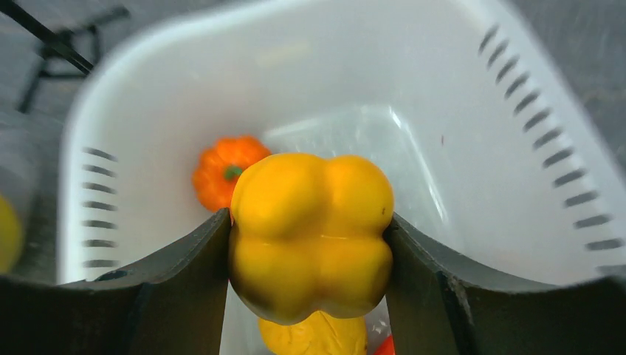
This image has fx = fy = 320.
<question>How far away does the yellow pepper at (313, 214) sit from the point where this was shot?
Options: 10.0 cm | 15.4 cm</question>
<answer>10.0 cm</answer>
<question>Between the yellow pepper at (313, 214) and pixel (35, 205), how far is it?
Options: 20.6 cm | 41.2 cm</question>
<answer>41.2 cm</answer>
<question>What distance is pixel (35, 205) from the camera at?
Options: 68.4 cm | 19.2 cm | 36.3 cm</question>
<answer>36.3 cm</answer>
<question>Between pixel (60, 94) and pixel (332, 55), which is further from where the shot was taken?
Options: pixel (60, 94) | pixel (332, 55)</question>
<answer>pixel (60, 94)</answer>
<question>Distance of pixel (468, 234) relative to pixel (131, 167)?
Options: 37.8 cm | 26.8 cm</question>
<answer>26.8 cm</answer>
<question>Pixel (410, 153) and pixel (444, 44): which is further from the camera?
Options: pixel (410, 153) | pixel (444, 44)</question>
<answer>pixel (410, 153)</answer>
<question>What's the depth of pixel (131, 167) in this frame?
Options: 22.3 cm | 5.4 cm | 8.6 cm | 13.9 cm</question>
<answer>22.3 cm</answer>
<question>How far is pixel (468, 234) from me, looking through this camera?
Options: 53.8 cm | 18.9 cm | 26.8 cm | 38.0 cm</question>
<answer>26.8 cm</answer>
